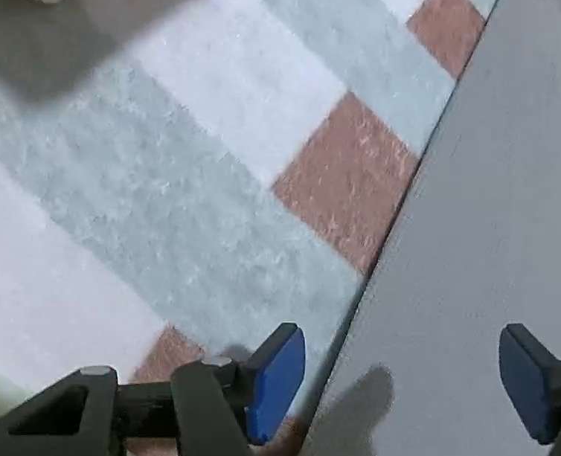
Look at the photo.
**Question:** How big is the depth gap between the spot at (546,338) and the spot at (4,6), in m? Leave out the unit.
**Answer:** 0.096

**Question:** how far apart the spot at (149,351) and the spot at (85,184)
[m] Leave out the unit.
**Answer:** 0.059

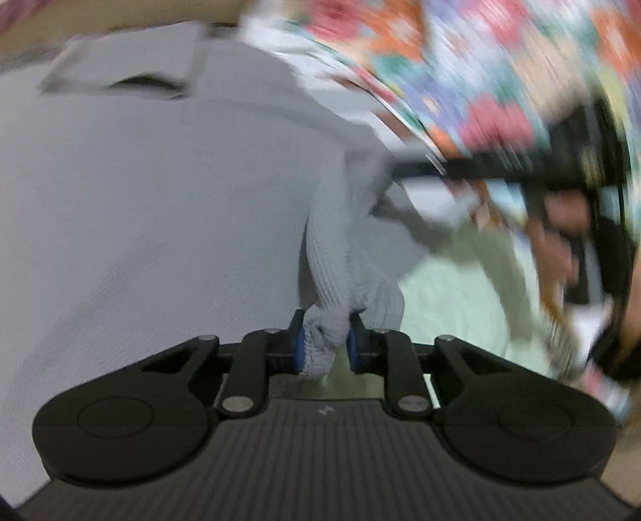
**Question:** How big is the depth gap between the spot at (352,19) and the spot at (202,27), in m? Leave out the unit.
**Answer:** 0.129

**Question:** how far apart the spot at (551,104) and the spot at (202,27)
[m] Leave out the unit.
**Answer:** 0.654

